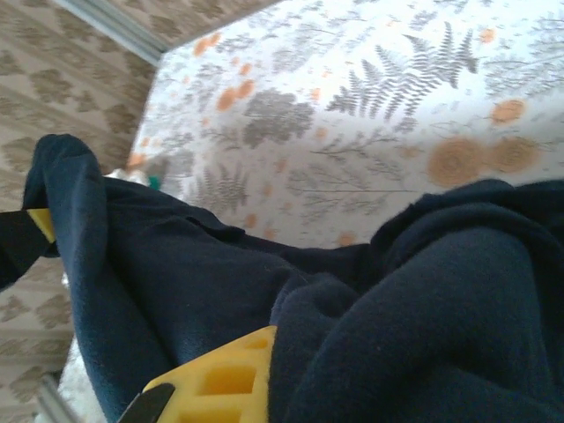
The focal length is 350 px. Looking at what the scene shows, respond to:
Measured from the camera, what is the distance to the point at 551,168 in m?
0.249

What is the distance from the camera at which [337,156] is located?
37.4 centimetres

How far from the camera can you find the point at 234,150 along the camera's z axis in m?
0.491

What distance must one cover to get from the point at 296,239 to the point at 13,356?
63.2cm

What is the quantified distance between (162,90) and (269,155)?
383 mm

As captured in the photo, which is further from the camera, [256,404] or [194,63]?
[194,63]

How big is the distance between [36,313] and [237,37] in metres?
0.640

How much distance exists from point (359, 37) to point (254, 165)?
19.9 centimetres

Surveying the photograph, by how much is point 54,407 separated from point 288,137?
0.646m

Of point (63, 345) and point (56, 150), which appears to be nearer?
point (56, 150)

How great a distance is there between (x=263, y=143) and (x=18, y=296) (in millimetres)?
565

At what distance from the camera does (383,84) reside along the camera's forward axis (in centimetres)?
36.2

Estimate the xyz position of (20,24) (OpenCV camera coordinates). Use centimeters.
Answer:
(-47.5, -33.7, 61.4)

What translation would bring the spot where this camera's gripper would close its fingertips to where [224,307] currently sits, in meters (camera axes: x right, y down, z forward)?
(-0.040, 0.027, 0.127)

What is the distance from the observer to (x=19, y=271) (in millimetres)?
293

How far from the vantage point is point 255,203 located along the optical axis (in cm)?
43.5

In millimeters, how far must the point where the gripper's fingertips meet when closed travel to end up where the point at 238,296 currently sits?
136

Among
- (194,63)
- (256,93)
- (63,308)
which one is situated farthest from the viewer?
(63,308)

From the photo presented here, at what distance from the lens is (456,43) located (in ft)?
1.056

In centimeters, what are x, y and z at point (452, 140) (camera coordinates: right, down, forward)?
(14.7, -6.2, 30.0)

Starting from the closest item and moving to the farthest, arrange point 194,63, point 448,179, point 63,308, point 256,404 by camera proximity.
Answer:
1. point 256,404
2. point 448,179
3. point 194,63
4. point 63,308

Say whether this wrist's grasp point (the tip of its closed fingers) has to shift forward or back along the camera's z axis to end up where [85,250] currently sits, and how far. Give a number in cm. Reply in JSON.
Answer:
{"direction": "forward", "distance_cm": 15.5}

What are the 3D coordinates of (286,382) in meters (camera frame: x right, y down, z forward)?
(0.000, 0.032, 0.064)

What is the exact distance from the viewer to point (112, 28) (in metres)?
0.716

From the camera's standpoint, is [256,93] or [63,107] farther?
[63,107]

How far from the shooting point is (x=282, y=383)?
0.063 metres

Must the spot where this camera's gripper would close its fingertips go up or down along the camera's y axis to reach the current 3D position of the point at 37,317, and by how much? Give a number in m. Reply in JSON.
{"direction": "down", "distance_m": 0.172}
